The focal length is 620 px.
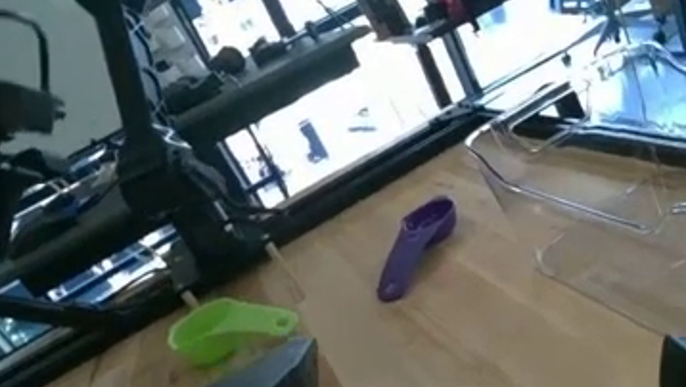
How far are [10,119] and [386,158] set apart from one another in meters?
0.433

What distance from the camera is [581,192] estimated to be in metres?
0.517

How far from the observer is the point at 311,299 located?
23.25 inches

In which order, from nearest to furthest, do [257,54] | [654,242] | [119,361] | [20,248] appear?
[654,242] → [119,361] → [20,248] → [257,54]

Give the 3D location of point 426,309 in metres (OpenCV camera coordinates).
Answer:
(0.065, 0.089, 0.472)

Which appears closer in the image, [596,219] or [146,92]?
[596,219]

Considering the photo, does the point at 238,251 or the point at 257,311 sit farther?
the point at 238,251

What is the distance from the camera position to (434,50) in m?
3.456

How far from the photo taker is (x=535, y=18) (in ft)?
11.405

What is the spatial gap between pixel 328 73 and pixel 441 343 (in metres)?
0.879

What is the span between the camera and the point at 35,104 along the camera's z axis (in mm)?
516

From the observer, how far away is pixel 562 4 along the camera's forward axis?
344.4 cm

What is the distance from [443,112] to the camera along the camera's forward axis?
87.5cm

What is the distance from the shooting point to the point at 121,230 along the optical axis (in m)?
1.070

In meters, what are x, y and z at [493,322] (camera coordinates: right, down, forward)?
(0.103, 0.089, 0.413)

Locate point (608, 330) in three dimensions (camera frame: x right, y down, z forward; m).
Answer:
(0.159, 0.081, 0.349)

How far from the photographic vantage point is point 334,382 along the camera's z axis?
44.7 cm

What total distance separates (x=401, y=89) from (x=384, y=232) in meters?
2.743

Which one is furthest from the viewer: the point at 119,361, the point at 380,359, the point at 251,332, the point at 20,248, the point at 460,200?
the point at 20,248

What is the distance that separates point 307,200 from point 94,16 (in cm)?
31.2

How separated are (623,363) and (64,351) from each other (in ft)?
2.088

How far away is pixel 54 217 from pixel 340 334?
29.92 inches

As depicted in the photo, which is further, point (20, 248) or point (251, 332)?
point (20, 248)
